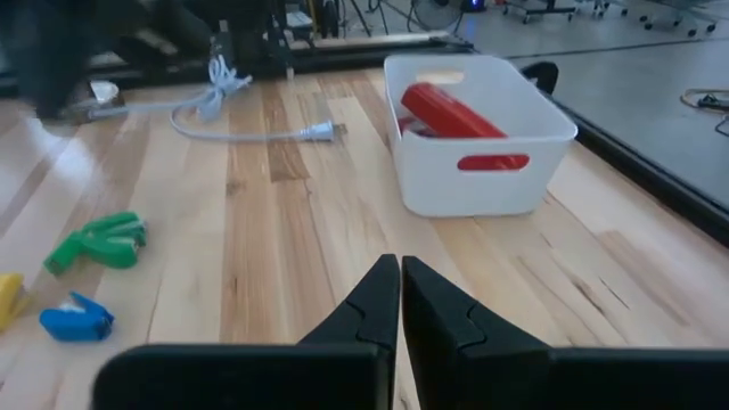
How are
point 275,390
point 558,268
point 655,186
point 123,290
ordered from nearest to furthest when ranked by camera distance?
1. point 275,390
2. point 123,290
3. point 558,268
4. point 655,186

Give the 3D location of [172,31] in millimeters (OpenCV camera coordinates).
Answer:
(-133, -122, 254)

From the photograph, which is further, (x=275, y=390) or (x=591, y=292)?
(x=591, y=292)

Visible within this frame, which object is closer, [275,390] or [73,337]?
[275,390]

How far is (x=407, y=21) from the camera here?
12.931 ft

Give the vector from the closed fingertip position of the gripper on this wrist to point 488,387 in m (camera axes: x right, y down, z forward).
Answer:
(0.005, 0.005, -0.061)

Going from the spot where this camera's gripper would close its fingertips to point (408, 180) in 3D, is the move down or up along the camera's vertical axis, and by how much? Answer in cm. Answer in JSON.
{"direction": "up", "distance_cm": 4.3}

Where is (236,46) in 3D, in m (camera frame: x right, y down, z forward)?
(-0.193, -0.243, 0.552)

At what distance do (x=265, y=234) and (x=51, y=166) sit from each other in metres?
0.264

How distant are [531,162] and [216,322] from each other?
0.260 metres

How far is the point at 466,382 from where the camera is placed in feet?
0.184

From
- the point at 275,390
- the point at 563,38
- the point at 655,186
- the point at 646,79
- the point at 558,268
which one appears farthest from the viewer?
the point at 563,38

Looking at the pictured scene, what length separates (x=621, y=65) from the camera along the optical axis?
3.344 m

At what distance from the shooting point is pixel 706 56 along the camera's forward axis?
352.1cm

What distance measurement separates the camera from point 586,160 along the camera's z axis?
0.410 metres

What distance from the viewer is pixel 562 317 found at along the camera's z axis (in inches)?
10.03

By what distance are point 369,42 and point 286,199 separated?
45.5 centimetres

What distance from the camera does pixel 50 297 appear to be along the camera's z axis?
0.261 m

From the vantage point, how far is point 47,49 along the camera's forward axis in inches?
7.21

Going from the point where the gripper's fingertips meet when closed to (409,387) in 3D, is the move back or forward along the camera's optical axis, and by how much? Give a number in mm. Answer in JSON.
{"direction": "forward", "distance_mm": 108}

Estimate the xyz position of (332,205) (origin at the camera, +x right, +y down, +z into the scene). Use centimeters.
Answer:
(-3.2, -0.3, 34.4)

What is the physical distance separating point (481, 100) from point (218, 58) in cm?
35.6

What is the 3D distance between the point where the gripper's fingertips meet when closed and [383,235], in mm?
206

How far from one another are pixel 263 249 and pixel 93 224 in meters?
0.136

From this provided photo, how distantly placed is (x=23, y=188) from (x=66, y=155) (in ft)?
0.204

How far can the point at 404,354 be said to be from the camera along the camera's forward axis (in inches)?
9.18

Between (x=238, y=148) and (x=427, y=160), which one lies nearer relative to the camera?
(x=427, y=160)
